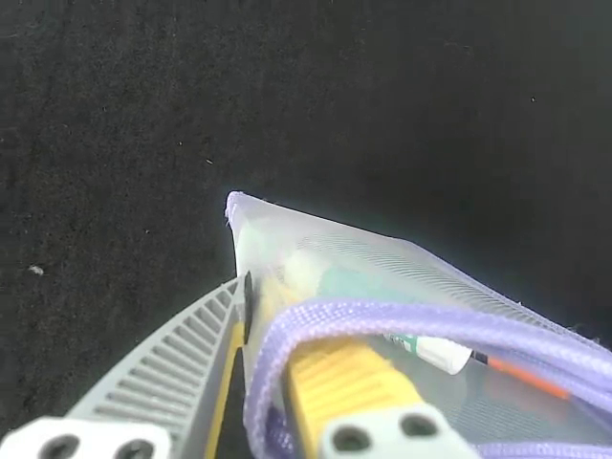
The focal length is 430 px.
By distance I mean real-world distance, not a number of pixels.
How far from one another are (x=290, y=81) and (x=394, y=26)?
86 millimetres

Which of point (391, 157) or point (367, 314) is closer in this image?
point (367, 314)

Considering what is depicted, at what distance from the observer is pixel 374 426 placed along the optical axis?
75 mm

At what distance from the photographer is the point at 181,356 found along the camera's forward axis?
3.88 inches

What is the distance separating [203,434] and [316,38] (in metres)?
0.268

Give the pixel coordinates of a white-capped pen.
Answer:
(445,355)

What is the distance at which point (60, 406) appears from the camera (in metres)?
0.257

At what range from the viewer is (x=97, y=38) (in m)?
0.266

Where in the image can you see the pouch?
[382, 272]

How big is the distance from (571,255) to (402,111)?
0.559 ft

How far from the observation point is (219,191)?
0.278 m

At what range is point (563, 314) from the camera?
0.328m

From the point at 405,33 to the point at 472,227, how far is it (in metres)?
0.145

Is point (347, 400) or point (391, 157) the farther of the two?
point (391, 157)

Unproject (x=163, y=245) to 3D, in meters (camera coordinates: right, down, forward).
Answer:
(-0.082, 0.014, 0.271)

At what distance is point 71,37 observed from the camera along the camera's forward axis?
263 millimetres

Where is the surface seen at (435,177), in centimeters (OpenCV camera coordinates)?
(10.0, -3.3, 31.0)

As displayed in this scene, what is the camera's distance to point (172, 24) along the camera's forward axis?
275 millimetres
